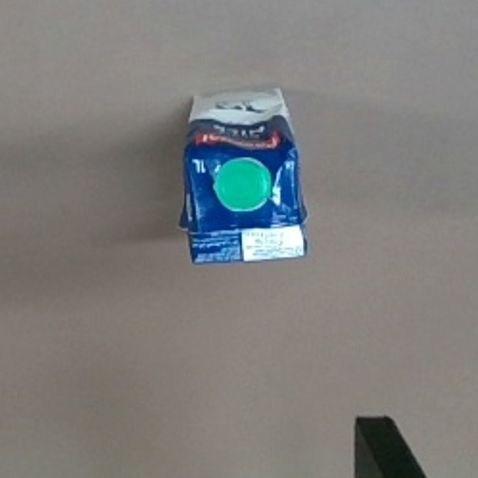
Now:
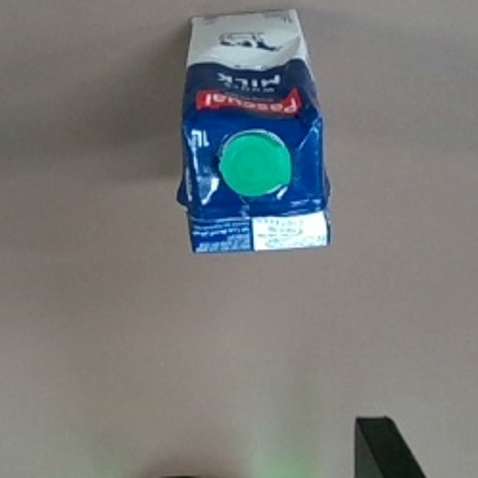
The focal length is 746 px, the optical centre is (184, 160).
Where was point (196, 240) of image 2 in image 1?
[195, 252]
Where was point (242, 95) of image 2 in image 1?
[233, 137]
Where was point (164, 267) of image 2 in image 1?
[168, 323]
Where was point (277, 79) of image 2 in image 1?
[262, 129]
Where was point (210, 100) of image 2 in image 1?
[206, 138]
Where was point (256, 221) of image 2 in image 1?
[244, 234]
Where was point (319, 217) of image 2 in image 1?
[296, 231]
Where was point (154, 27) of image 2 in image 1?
[161, 104]
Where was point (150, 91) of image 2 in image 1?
[157, 159]
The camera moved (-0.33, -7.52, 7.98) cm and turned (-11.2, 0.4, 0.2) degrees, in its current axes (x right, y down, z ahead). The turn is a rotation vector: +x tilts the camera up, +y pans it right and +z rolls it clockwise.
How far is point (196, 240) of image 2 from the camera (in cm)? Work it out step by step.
Same point in image 1: (195, 252)
Lens distortion: small
Without the rotation = (195, 252) rotated by (11.2, -0.4, -0.2) degrees = (190, 106)
Parallax in y = 106 - 240 = -134 px
Pixels from centre = 106 - 160 = -54 px
Depth = (focal length * move down - pixels from centre * move ahead) / parallax = (746 * (-7.52) - (-54) * 7.98) / (-134) = (-5609.92 - (-430.92)) / (-134) = -5179 / (-134) = 38.6 cm
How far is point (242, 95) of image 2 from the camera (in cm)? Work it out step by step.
Same point in image 1: (233, 137)
Lens distortion: small
Without the rotation = (233, 137) rotated by (11.2, -0.4, -0.2) degrees = (229, -12)
Parallax in y = -12 - 95 = -107 px
Pixels from centre = -12 - 160 = -172 px
Depth = (focal length * move down - pixels from centre * move ahead) / parallax = (746 * (-7.52) - (-172) * 7.98) / (-107) = (-5609.92 - (-1372.56)) / (-107) = -4237.36 / (-107) = 39.6 cm
